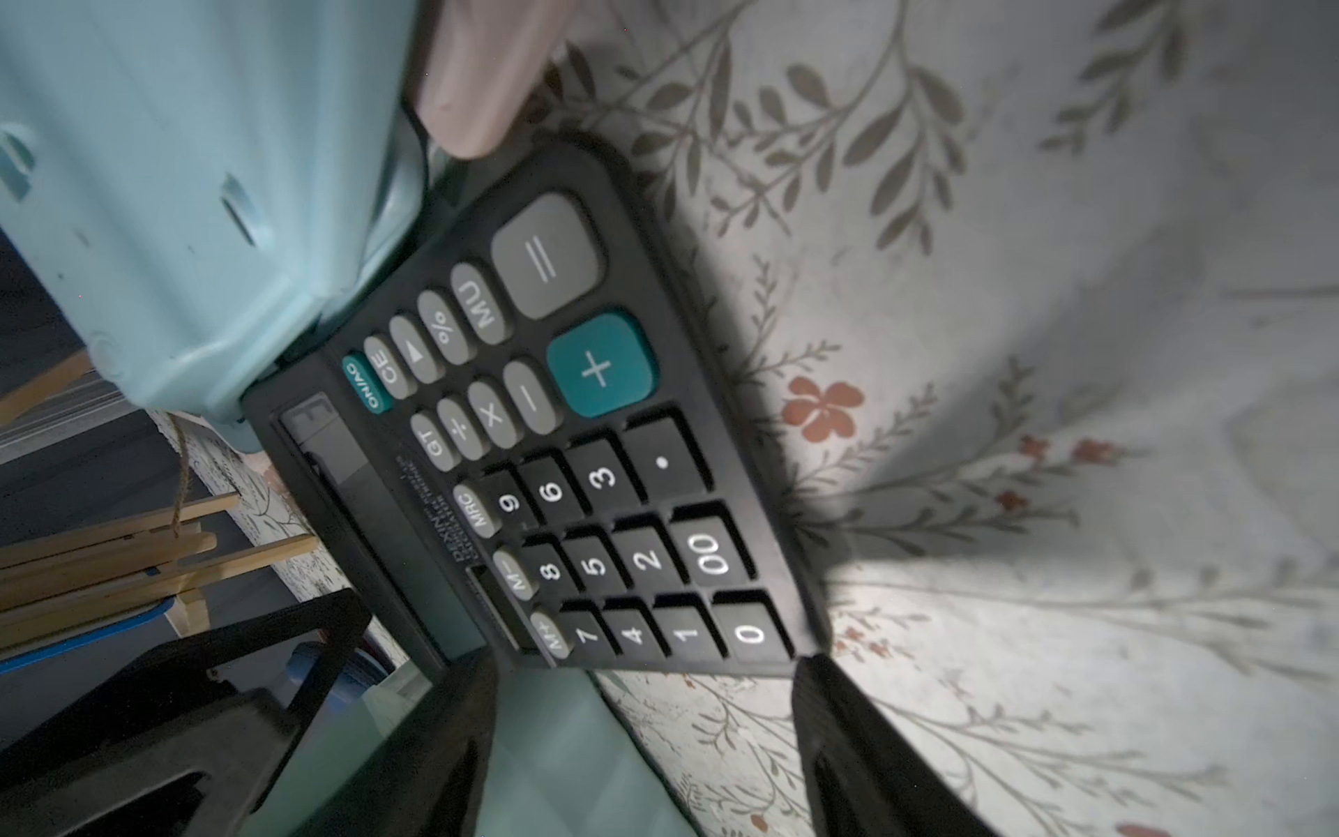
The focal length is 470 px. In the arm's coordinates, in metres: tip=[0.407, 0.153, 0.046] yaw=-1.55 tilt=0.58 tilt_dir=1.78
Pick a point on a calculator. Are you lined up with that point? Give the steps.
Calculator: pixel (504, 437)
Where the gripper would land: (700, 600)
Offset right in the picture: about -0.052 m
Offset up in the picture: about 0.027 m
Picture right, in the arm's axes = (cos(yaw), sin(yaw)) = (cos(-1.55), sin(-1.55)) = (0.021, -1.000)
Picture up, in the arm's axes = (-sin(yaw), cos(yaw)) = (1.000, 0.021)
Move = offset right * picture right + offset up * picture up = -0.052 * (0.021, -1.000) + 0.027 * (1.000, 0.021) = (0.026, 0.053) m
New position = tip + move = (0.407, 0.153) + (0.026, 0.053) = (0.433, 0.206) m
Distance to move = sqrt(0.026^2 + 0.053^2) = 0.059 m
Lined up (within 0.02 m)? 0.059 >= 0.02, so no
